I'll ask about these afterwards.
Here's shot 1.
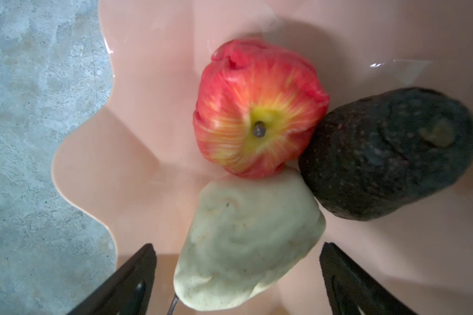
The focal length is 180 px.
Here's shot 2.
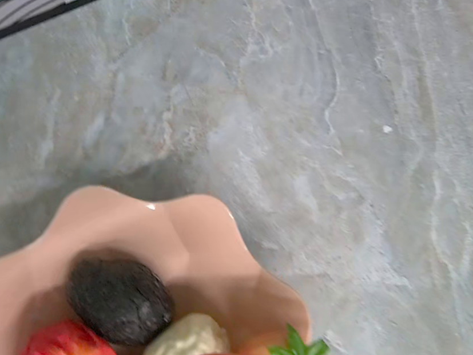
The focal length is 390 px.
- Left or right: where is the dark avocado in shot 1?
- right
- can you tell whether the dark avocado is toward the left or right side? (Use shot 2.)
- left
